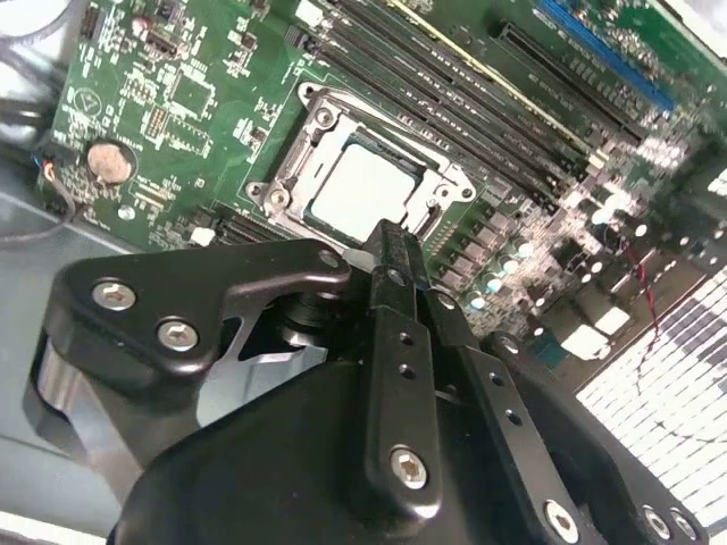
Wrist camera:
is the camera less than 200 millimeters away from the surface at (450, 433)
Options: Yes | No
Yes

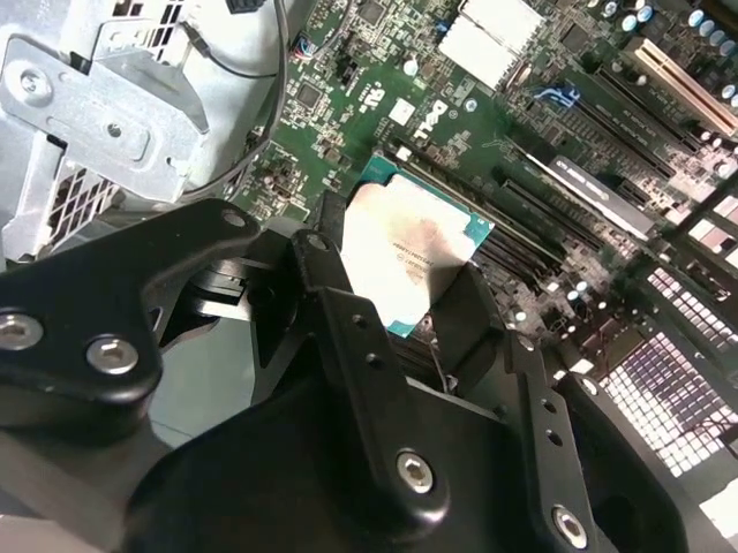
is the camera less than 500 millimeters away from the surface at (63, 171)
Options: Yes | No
Yes

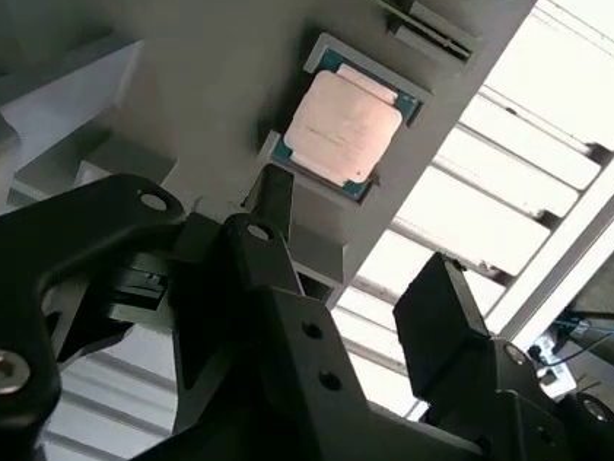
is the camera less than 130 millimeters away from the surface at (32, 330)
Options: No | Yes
Yes

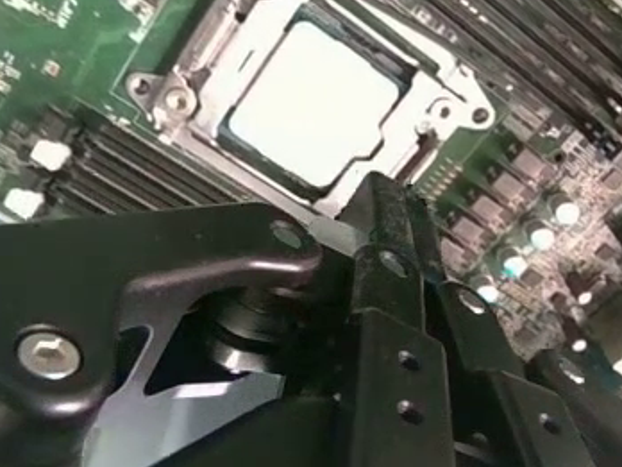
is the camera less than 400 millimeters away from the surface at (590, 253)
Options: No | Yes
Yes

